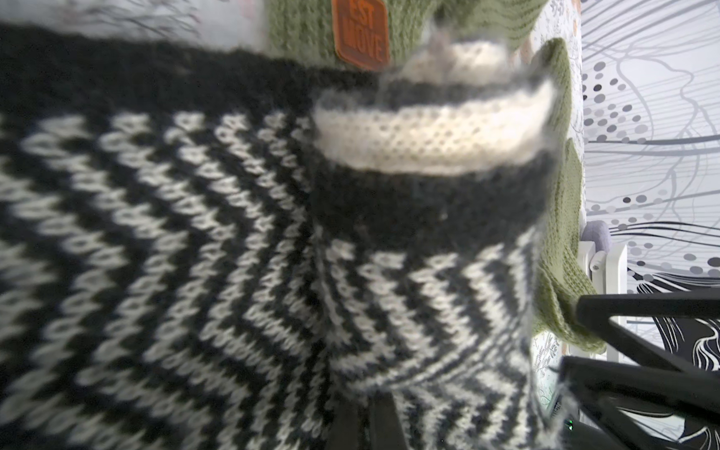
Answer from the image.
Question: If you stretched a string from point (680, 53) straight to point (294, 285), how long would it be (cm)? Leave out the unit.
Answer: 65.6

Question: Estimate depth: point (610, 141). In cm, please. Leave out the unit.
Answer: 49.3

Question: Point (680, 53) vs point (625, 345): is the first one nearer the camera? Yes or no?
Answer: No

